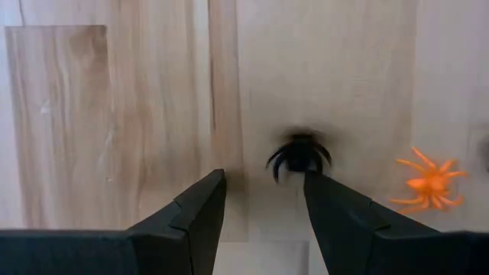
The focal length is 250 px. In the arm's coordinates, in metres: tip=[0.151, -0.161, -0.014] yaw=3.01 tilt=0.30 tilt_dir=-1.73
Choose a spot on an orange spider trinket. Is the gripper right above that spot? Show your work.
Orange spider trinket: at (428, 182)
Spot straight below the gripper: (268, 182)
Offset right in the picture ~ 0.072 m
Offset up in the picture ~ -0.001 m
Picture right, in the arm's axes = (cos(yaw), sin(yaw)) = (cos(3.01), sin(3.01)) = (-0.991, 0.131)
Picture up, in the arm's axes = (-sin(yaw), cos(yaw)) = (-0.131, -0.991)
Move = offset right * picture right + offset up * picture up = 0.072 * (-0.991, 0.131) + (-0.001) * (-0.131, -0.991) = (-0.071, 0.010) m
New position = tip + move = (0.151, -0.161) + (-0.071, 0.010) = (0.080, -0.151) m
Distance to move = sqrt((-0.071)**2 + 0.010**2) = 0.072 m
Lined up (within 0.02 m)? 0.072 >= 0.02, so no
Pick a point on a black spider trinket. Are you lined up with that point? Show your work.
Black spider trinket: at (299, 156)
Spot straight below the gripper: (268, 182)
Offset right in the picture ~ 0.014 m
Offset up in the picture ~ 0.012 m
Picture right, in the arm's axes = (cos(yaw), sin(yaw)) = (cos(3.01), sin(3.01)) = (-0.991, 0.131)
Picture up, in the arm's axes = (-sin(yaw), cos(yaw)) = (-0.131, -0.991)
Move = offset right * picture right + offset up * picture up = 0.014 * (-0.991, 0.131) + 0.012 * (-0.131, -0.991) = (-0.015, -0.010) m
New position = tip + move = (0.151, -0.161) + (-0.015, -0.010) = (0.136, -0.171) m
Distance to move = sqrt((-0.015)**2 + (-0.010)**2) = 0.018 m
Lined up (within 0.02 m)? 0.018 < 0.02, so yes
